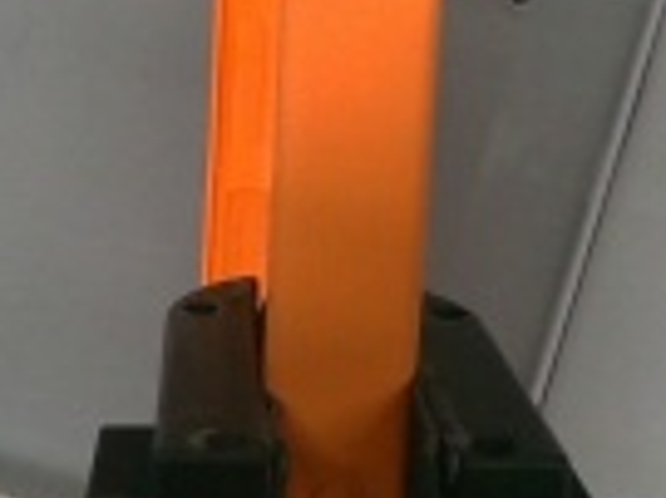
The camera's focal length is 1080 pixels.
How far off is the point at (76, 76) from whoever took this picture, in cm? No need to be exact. 16 cm
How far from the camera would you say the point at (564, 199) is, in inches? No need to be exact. 6 in
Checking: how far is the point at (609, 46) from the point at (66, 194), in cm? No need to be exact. 8 cm
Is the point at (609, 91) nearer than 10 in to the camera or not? yes
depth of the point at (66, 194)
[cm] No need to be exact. 16 cm
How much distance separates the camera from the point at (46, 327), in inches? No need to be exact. 6 in
